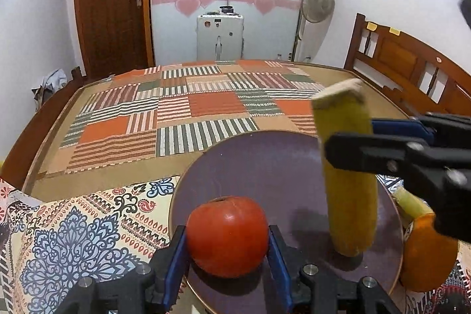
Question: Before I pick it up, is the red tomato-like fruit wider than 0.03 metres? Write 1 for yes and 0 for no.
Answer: 1

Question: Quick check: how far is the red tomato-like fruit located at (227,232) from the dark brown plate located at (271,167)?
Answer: Roughly 0.108 metres

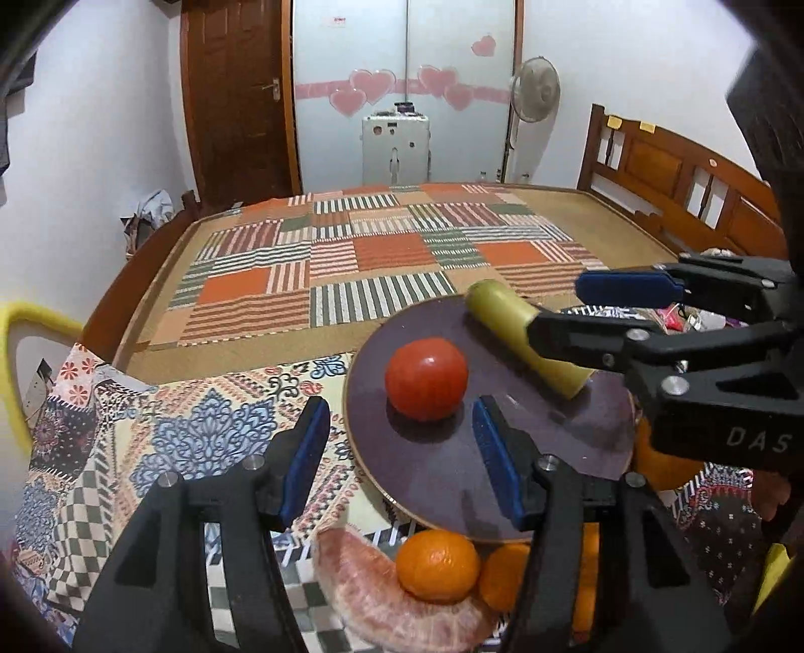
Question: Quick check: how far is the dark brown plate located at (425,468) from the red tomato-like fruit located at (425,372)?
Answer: Roughly 0.054 metres

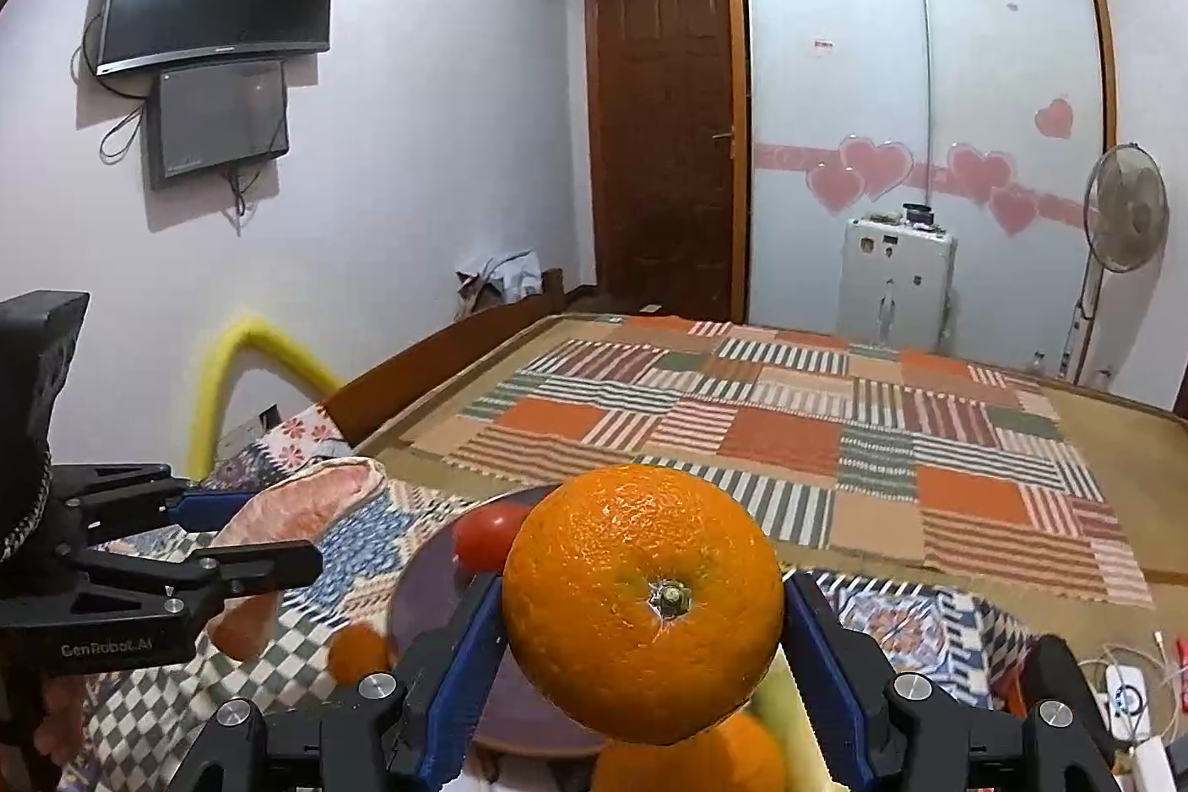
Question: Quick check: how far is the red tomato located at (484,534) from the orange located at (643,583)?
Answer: Roughly 0.182 metres

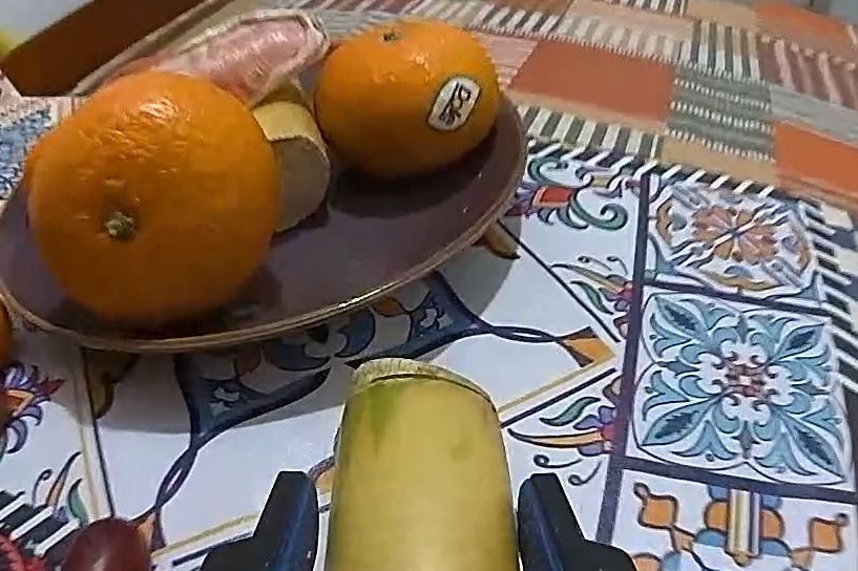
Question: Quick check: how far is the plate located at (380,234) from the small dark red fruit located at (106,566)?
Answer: Roughly 0.124 metres

